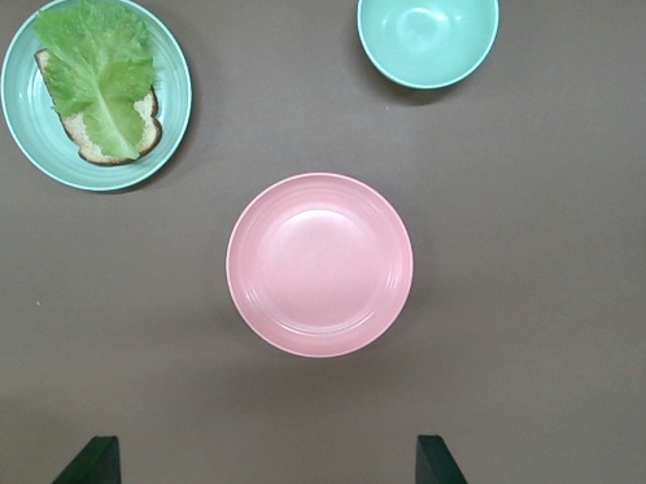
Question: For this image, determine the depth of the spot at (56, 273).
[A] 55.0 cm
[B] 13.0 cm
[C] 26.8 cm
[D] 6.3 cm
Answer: [A] 55.0 cm

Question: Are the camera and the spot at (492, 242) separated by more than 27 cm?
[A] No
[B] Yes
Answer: [B] Yes

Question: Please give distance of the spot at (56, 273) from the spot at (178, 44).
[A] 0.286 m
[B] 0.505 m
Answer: [A] 0.286 m

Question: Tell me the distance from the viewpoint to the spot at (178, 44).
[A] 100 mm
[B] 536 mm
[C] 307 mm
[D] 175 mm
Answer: [B] 536 mm

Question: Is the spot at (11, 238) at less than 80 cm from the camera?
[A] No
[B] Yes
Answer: [B] Yes

